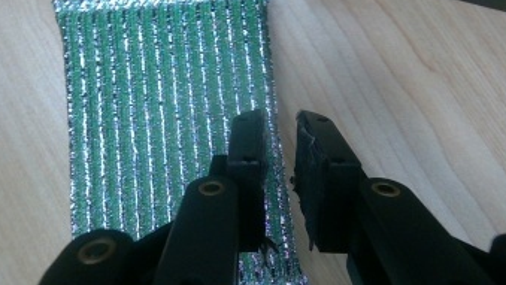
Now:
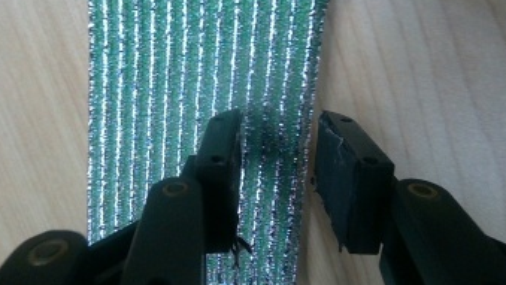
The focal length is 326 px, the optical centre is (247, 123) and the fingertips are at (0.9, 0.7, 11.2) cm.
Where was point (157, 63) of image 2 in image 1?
[134, 76]
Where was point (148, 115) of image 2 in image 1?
[130, 124]
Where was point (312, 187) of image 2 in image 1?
[291, 186]
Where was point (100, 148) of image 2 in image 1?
[84, 166]
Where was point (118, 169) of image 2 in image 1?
[104, 184]
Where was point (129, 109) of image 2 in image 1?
[110, 123]
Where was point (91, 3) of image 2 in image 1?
[66, 37]
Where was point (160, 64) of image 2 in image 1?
[137, 77]
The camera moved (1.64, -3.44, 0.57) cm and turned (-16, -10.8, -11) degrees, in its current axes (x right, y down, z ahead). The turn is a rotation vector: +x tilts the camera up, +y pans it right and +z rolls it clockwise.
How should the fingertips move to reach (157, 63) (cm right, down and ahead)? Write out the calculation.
Match in image 1: (134, 76)
Lens distortion: small
With the camera's turn undone = (134, 76) rotated by (16, 10.8, 11) degrees = (213, -35)
Shift in y = -35 − 63 = -98 px
Pixels from centre = -35 − 123 = -158 px
Depth = (focal length × move down − pixels from centre × move ahead) / shift = (326 × (-3.44) − (-158) × 0.57) / (-98) = (-1121.44 − (-90.06)) / (-98) = -1031.38 / (-98) = 10.5 cm
Right of the camera = (x − centre x) × depth / focal length = (157 − 247) × 10.5 / 326 = -2.9 cm
Down from the camera = (y − centre y) × depth / focal length = (63 − 123) × 10.5 / 326 = -1.9 cm
From the fingertips = (right, down, depth) − fingertips = (-2.9, -1.9, 10.5) − (0.9, 0.7, 11.2) = (-3.8, -2.6, -0.7) cm
Between the fingers? no
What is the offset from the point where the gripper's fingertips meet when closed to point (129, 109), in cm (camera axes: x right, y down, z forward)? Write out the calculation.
Match in image 1: (110, 123)
Lens distortion: small
With the camera's turn undone = (110, 123) rotated by (16, 10.8, 11) degrees = (184, 12)
Shift in y = 12 − 109 = -97 px
Pixels from centre = 12 − 123 = -111 px
Depth = (focal length × move down − pixels from centre × move ahead) / shift = (326 × (-3.44) − (-111) × 0.57) / (-97) = (-1121.44 − (-63.27)) / (-97) = -1058.17 / (-97) = 10.9 cm
Right of the camera = (x − centre x) × depth / focal length = (129 − 247) × 10.9 / 326 = -3.9 cm
Down from the camera = (y − centre y) × depth / focal length = (109 − 123) × 10.9 / 326 = -0.5 cm
From the fingertips = (right, down, depth) − fingertips = (-3.9, -0.5, 10.9) − (0.9, 0.7, 11.2) = (-4.8, -1.2, -0.3) cm
Between the fingers? maybe
